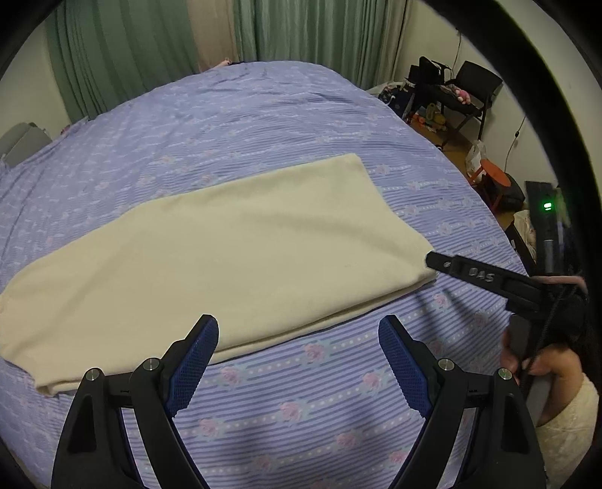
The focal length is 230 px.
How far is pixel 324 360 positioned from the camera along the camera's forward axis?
0.731ft

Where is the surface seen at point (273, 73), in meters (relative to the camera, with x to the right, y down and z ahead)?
(-0.109, -0.772, 0.759)

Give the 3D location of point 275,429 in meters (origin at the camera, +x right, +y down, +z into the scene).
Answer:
(-0.023, 0.172, 0.182)

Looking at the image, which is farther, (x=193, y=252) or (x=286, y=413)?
(x=193, y=252)

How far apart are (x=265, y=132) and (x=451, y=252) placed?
0.422 m

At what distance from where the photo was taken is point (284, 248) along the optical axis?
0.289 metres

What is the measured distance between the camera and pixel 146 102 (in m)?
0.635

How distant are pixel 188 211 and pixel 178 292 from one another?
13.0 cm

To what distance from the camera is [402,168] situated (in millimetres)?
403

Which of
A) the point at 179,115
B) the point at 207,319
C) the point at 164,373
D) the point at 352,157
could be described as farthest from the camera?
the point at 179,115

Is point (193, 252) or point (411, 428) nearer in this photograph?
point (411, 428)

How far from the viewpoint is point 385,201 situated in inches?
13.63

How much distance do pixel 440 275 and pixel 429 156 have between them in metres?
0.329

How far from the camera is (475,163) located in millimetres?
1223

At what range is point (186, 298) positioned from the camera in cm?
24.7

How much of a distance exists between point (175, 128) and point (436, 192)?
621 mm

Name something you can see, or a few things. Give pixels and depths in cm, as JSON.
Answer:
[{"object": "bed sheet", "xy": [320, 395], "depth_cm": 20.2}, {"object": "pants", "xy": [226, 240], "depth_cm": 29.2}]

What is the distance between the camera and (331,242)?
0.972 feet
